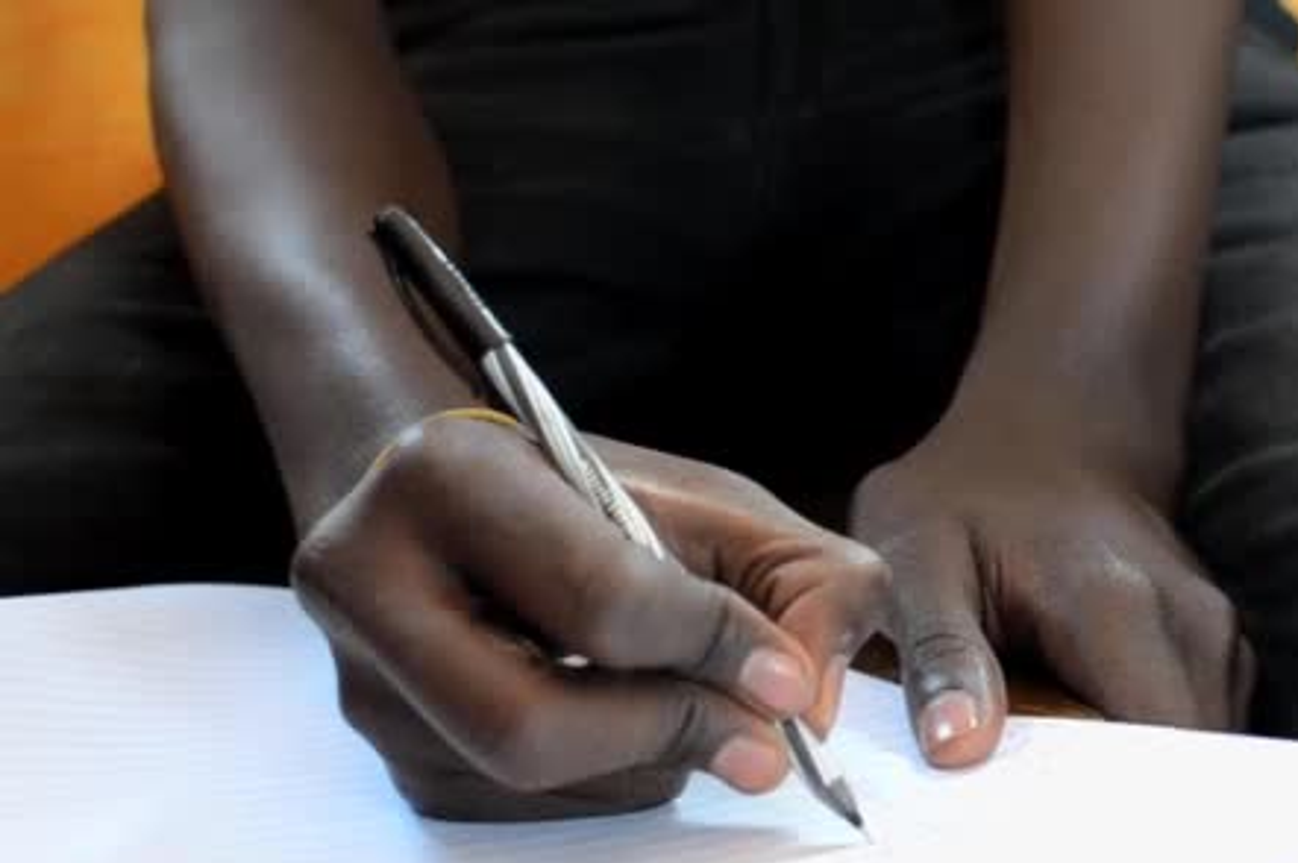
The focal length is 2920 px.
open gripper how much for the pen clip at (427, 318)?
0.4 cm
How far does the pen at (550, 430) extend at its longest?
12.8 cm
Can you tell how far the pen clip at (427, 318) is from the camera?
52.9 cm
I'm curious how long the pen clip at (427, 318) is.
3.7 cm
